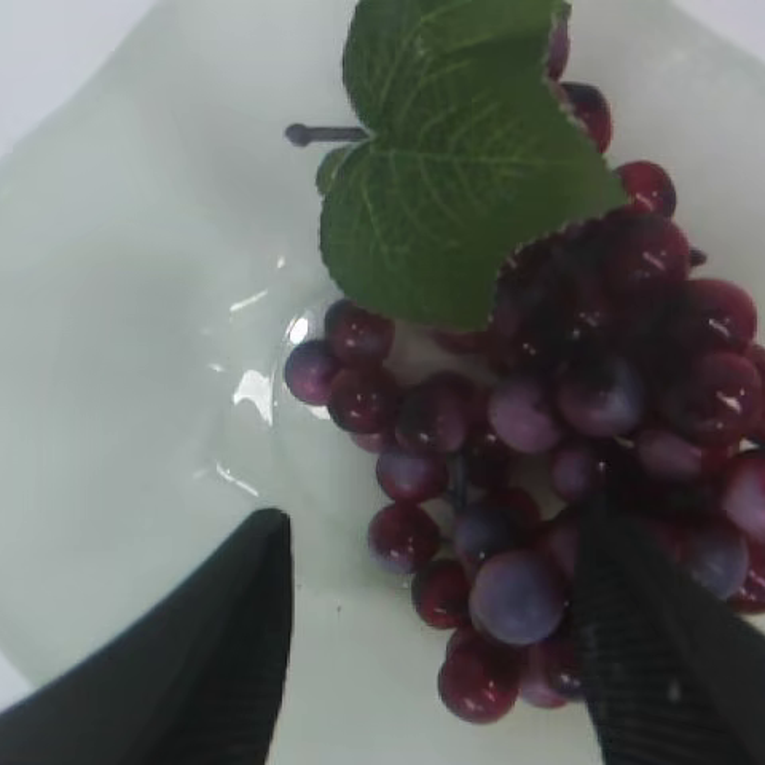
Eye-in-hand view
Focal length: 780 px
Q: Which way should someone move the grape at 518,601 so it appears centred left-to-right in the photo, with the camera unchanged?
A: Left
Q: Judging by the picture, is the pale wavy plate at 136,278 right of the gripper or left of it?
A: Left
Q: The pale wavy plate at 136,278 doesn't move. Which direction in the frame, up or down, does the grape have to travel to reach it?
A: Up
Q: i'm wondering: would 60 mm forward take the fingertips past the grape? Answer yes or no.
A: Yes
